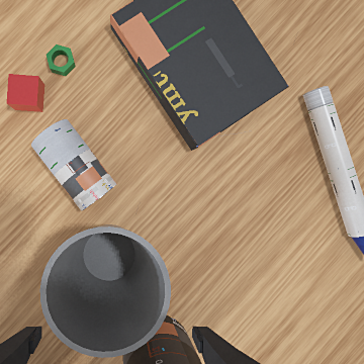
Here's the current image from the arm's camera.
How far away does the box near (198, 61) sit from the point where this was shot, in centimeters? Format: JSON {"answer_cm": 26.2}
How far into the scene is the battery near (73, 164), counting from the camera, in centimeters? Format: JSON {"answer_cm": 23.5}
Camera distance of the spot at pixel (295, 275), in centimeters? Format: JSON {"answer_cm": 30.0}
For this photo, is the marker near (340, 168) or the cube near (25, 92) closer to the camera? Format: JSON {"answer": "cube"}
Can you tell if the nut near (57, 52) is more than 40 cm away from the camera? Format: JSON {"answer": false}
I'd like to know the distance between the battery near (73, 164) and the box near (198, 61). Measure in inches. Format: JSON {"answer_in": 4.7}
